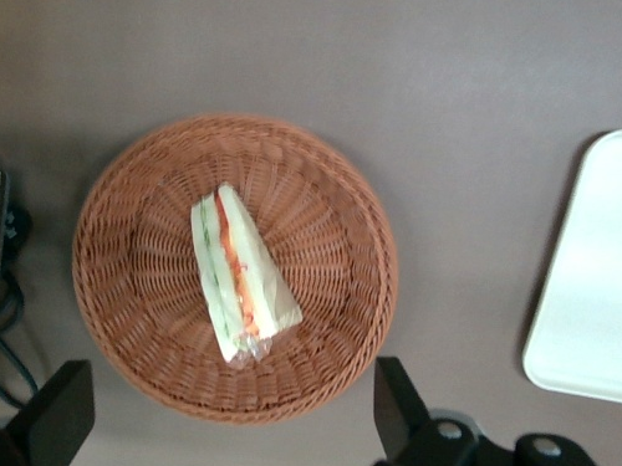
1. For grasp planning purposes, which is wider in reality, the basket at pixel [316, 213] or the sandwich at pixel [250, 301]? Format: JSON
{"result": "basket"}
2. To be placed on the sandwich at pixel [250, 301], does the basket at pixel [316, 213] have to go down or up in the frame? Format: JSON
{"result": "down"}
